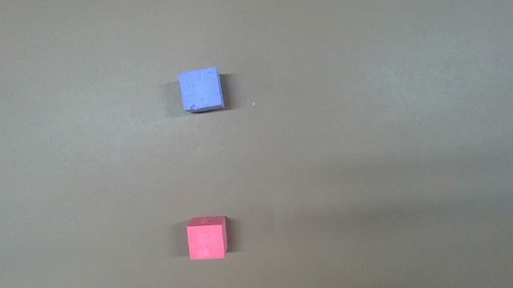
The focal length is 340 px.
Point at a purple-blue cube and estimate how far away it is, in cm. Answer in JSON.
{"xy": [201, 87], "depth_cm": 53.6}
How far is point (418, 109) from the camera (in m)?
0.58
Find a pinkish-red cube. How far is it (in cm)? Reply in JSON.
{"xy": [207, 230], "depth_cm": 56.8}
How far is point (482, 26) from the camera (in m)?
0.55
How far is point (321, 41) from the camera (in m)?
0.57
